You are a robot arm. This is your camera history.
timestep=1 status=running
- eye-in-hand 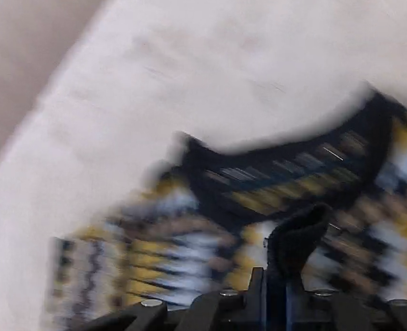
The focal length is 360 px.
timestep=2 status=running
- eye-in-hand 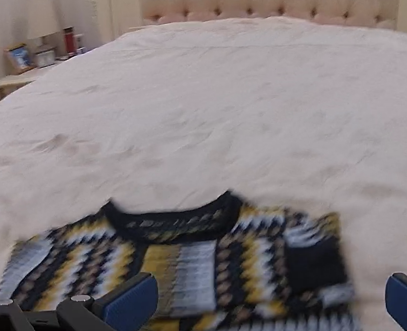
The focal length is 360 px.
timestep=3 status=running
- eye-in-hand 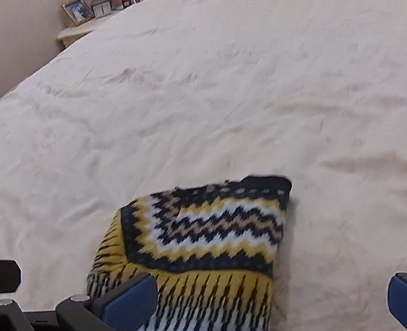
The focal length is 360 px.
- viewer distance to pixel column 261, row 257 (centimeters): 34.0
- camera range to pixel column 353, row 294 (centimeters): 31.9
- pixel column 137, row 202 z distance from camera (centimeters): 45.1
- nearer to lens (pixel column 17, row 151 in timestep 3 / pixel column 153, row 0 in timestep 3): pixel column 17, row 151 in timestep 3
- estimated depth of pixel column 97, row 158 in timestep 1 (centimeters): 47.6
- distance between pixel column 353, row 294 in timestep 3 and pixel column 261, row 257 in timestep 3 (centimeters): 10.3
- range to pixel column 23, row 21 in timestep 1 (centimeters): 144.6
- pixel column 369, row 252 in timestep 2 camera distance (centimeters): 38.0
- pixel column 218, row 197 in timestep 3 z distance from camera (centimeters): 43.2
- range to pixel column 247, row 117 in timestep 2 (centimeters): 75.7
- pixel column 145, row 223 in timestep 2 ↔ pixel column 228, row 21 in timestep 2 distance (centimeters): 121.7
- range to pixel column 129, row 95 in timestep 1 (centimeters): 51.0
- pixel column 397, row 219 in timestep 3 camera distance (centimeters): 37.1
